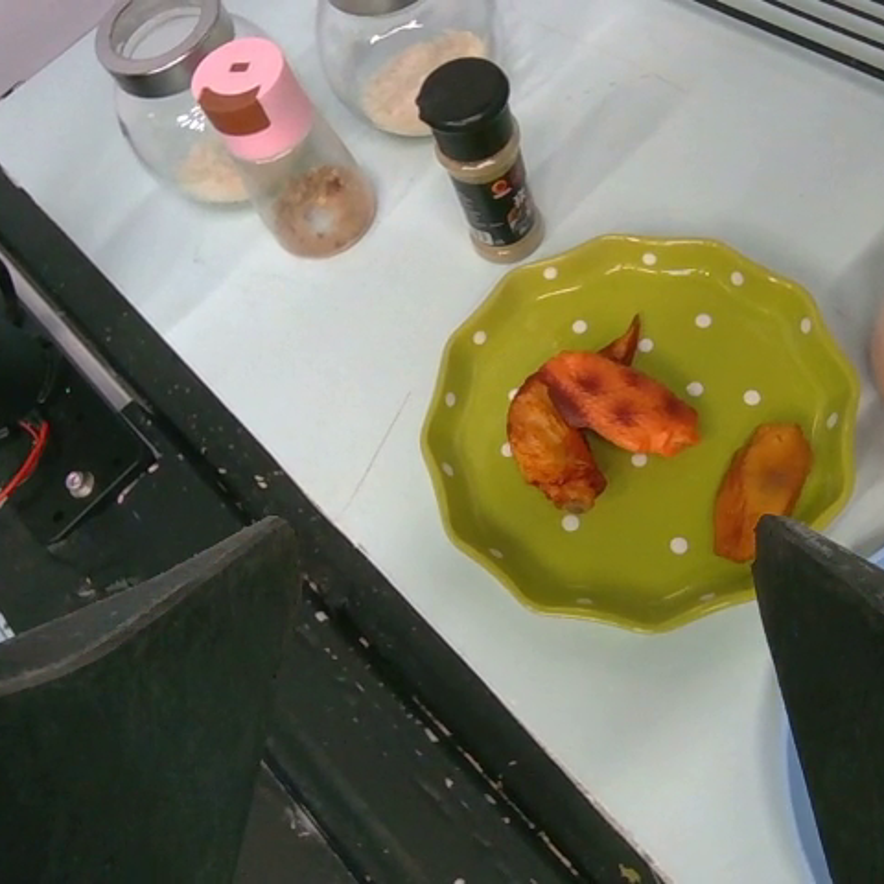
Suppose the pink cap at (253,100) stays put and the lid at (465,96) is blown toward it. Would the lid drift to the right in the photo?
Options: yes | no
no
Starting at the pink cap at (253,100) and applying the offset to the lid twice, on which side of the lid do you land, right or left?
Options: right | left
right
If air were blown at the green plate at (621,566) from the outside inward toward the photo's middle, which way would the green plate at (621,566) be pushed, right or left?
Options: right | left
left
